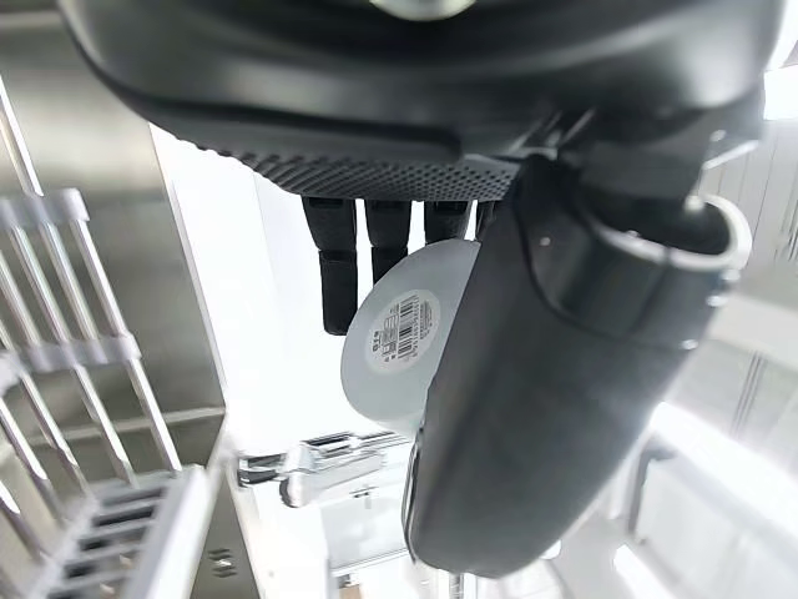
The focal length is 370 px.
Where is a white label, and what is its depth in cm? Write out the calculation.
Position in the image: (403, 331)
Opposite edges: (370, 365), (437, 298)
Span in the image = √((437 − 370)² + (365 − 298)²) = 95 px
Real span ≈ 3.0 cm
Depth = focal length × real span / span in the image = 370 × 3.0 / 95 = 11.7 cm
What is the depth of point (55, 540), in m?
0.217
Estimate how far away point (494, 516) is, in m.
0.065
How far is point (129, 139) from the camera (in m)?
0.293
